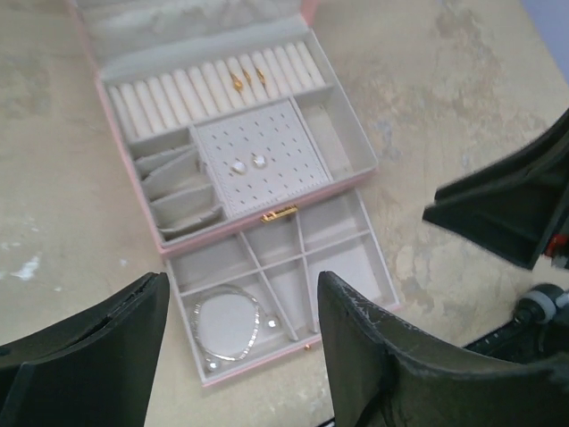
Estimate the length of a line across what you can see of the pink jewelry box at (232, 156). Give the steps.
True size ≈ 22.8 cm
Endpoints: (135, 192), (355, 113)
Apparent size = √((355 - 135)² + (192 - 113)²) = 234 px
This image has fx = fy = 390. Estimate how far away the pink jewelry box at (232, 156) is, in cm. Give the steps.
Distance = focal length · true size / apparent size = 390 · 22.8 / 234 = 38.0 cm
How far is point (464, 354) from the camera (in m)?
0.073
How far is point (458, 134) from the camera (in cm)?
51.7
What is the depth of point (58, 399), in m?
0.067
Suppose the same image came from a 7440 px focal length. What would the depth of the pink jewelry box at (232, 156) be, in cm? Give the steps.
Distance = focal length · true size / apparent size = 7440 · 22.8 / 234 = 724.9 cm
